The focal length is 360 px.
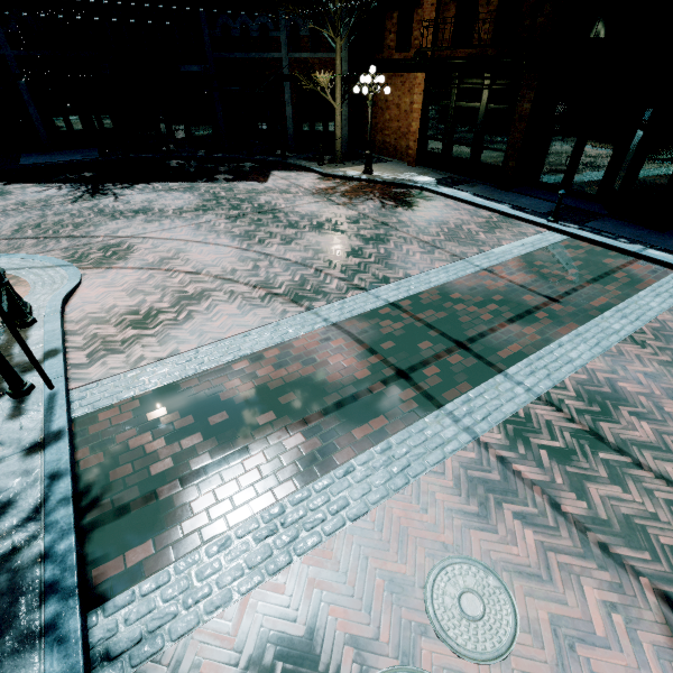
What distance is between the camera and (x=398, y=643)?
9.35ft

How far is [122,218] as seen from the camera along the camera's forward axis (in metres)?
11.3

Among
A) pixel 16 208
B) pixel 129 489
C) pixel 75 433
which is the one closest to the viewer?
pixel 129 489

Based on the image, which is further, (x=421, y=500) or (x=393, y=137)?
(x=393, y=137)

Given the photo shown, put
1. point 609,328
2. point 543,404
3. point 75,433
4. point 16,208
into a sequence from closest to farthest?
1. point 75,433
2. point 543,404
3. point 609,328
4. point 16,208

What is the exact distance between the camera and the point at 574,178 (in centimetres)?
1222

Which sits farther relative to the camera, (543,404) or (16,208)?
(16,208)

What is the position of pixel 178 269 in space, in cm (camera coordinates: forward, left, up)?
(830, 360, 153)

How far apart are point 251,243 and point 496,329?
6.43 metres

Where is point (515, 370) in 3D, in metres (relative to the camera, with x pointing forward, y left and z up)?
(5.44, -2.74, -0.52)

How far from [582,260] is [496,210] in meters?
3.73

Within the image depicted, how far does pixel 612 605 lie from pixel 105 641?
4.22 meters

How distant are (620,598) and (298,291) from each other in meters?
6.34

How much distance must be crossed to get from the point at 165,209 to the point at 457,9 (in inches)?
497

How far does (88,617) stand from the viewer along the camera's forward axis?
3.02 meters

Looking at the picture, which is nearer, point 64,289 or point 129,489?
point 129,489

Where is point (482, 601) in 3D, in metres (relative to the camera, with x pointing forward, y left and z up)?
(3.05, -1.26, -2.28)

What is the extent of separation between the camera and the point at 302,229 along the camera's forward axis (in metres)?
10.4

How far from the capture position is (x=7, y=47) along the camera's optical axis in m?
16.8

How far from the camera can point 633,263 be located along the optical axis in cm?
850

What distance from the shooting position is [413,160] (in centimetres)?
1645

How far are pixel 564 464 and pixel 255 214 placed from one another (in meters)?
10.5

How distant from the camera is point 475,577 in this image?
3.21 meters
